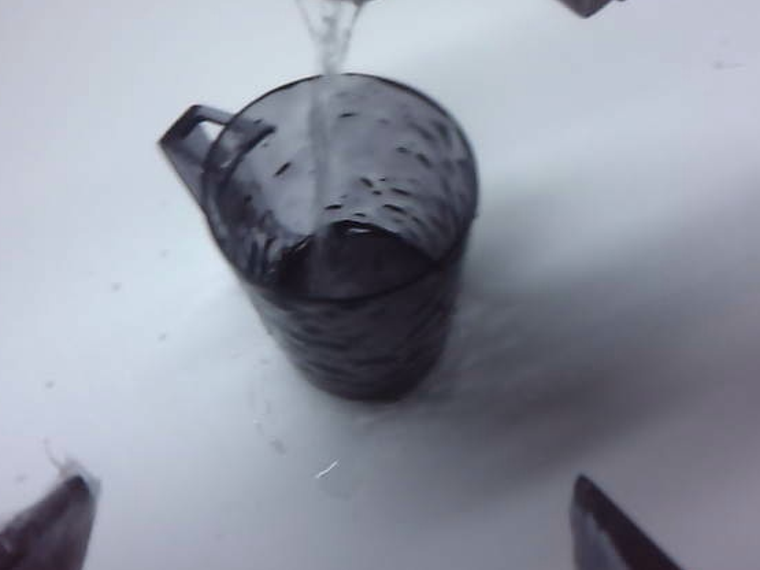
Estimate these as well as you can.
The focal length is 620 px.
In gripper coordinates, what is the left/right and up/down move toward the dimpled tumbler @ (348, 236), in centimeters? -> The gripper should go 0.7 cm left and 3.8 cm down.
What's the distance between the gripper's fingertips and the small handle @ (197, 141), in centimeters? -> 13.4 cm in a straight line.
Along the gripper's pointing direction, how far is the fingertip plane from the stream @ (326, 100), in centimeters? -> 12.7 cm forward.
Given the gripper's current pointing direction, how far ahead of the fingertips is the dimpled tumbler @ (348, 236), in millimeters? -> The dimpled tumbler @ (348, 236) is 160 mm ahead.
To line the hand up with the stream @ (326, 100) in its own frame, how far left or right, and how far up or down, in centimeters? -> Aligning the claw with the stream @ (326, 100) in the gripper frame takes 1.0 cm left and 2.7 cm up.
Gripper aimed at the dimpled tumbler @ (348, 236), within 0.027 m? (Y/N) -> N
